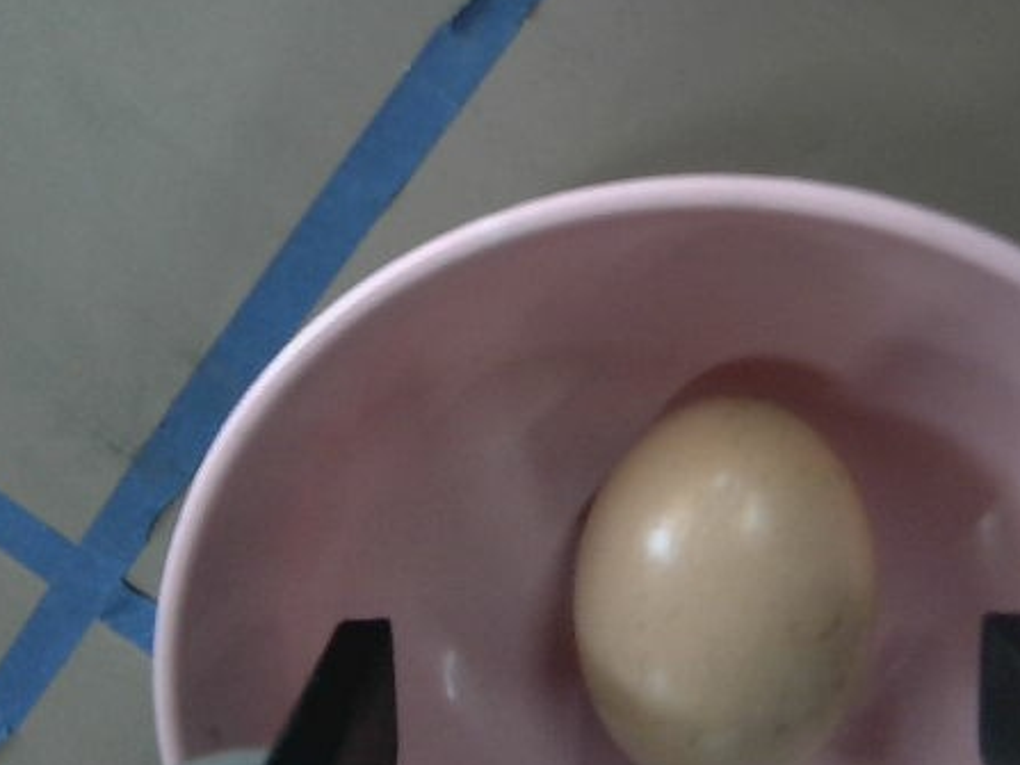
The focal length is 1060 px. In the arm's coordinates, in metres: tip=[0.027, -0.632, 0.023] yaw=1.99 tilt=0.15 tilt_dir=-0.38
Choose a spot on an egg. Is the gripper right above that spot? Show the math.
Egg: at (722, 574)
Going straight down, the gripper lands at: (681, 650)
Gap right in the image ≈ 0.006 m
Gap up in the image ≈ 0.020 m
Image right, in the arm's axes = (cos(yaw), sin(yaw)) = (cos(1.99), sin(1.99)) = (-0.407, 0.913)
Image up, in the arm's axes = (-sin(yaw), cos(yaw)) = (-0.913, -0.407)
Move = gap right * image right + gap up * image up = 0.006 * (-0.407, 0.913) + 0.020 * (-0.913, -0.407) = (-0.021, -0.003) m
Target = tip + move = (0.027, -0.632) + (-0.021, -0.003) = (0.006, -0.635) m
Length of the move = sqrt((-0.021)^2 + (-0.003)^2) = 0.021 m
Lined up (within 0.02 m)? 0.021 >= 0.02, so no
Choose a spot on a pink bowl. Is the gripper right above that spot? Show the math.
Pink bowl: at (407, 471)
Going straight down, the gripper lands at: (681, 650)
Gap right in the image ≈ -0.041 m
Gap up in the image ≈ 0.028 m
Image right, in the arm's axes = (cos(yaw), sin(yaw)) = (cos(1.99), sin(1.99)) = (-0.407, 0.913)
Image up, in the arm's axes = (-sin(yaw), cos(yaw)) = (-0.913, -0.407)
Move = gap right * image right + gap up * image up = -0.041 * (-0.407, 0.913) + 0.028 * (-0.913, -0.407) = (-0.009, -0.049) m
Target = tip + move = (0.027, -0.632) + (-0.009, -0.049) = (0.018, -0.681) m
Length of the move = sqrt((-0.009)^2 + (-0.049)^2) = 0.050 m
Lined up (within 0.02 m)? 0.050 >= 0.02, so no
